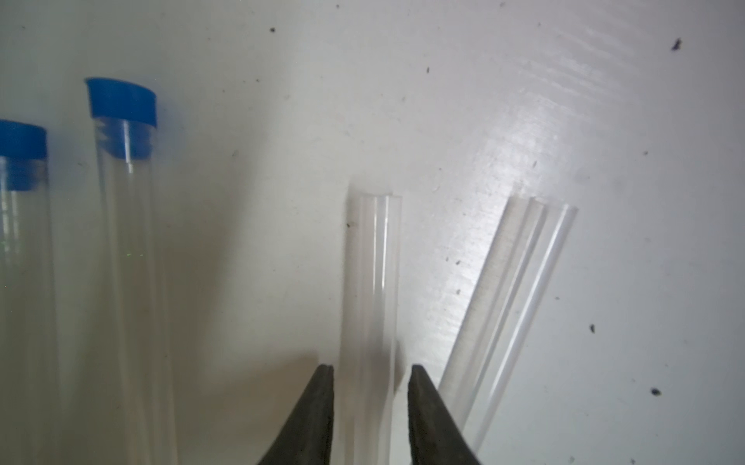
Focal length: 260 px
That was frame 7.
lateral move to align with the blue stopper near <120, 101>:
Left: 0.078 m
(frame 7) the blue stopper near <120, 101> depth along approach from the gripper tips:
0.027 m
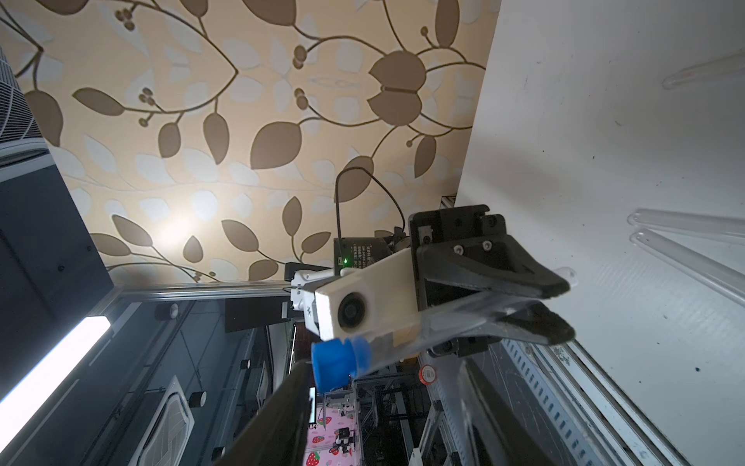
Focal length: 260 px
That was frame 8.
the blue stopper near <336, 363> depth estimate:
0.095 m
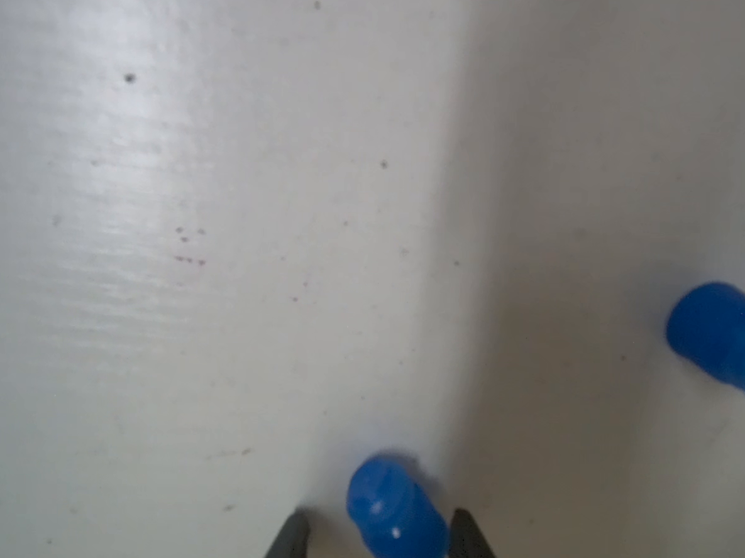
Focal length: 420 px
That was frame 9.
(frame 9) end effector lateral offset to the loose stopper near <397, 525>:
Right: 0.005 m
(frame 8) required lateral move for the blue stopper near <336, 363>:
Left
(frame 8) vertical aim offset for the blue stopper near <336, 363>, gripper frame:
Up: 0.004 m
